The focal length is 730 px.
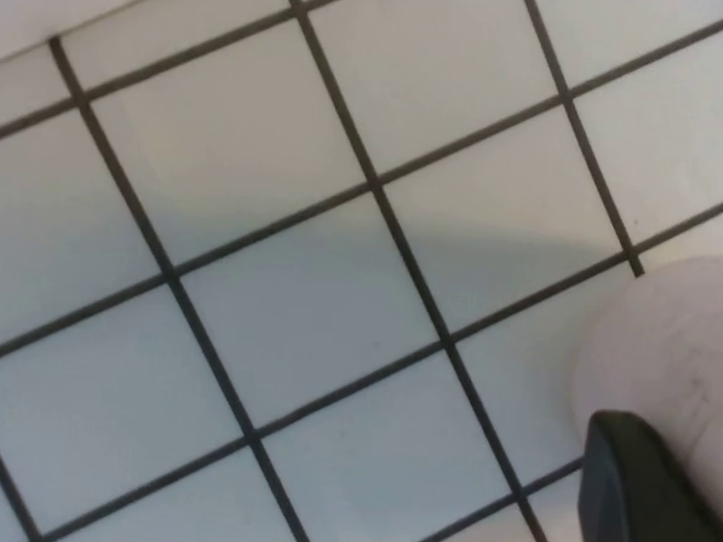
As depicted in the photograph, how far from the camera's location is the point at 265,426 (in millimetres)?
158

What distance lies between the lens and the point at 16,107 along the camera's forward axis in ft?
0.496

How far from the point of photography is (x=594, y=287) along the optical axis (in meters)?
0.169

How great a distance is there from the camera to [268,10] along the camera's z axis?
16.0cm

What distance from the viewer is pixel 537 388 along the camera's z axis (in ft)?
0.539

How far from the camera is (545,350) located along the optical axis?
0.540 feet

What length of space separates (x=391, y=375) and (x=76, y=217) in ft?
0.243

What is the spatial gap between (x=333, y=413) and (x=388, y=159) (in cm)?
5.7

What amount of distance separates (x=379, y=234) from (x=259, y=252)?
2.6 centimetres

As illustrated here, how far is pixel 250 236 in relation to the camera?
0.157 m

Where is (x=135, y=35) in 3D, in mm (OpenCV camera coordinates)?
(-47, -49, 155)

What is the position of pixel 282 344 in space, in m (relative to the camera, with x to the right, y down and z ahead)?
(-0.017, 0.016, 0.158)

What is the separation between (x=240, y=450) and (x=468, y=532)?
5.4cm

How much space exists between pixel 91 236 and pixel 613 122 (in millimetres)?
117

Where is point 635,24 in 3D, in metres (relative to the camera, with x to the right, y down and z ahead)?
(0.063, -0.057, 0.171)

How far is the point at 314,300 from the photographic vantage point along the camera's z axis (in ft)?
0.521

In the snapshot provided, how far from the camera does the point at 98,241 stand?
0.153 m

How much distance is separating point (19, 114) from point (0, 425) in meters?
0.063
